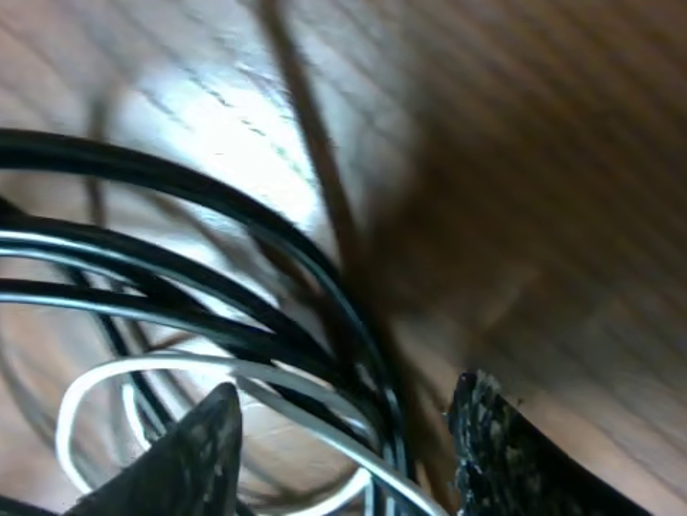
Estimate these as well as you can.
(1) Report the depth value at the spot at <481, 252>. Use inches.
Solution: 3.4 in
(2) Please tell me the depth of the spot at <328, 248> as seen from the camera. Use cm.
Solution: 9.3 cm
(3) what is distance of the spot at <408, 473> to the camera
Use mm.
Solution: 112 mm
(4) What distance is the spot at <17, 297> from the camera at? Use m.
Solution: 0.092 m
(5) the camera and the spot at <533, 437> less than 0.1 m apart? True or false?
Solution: true
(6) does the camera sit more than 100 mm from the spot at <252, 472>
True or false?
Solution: true
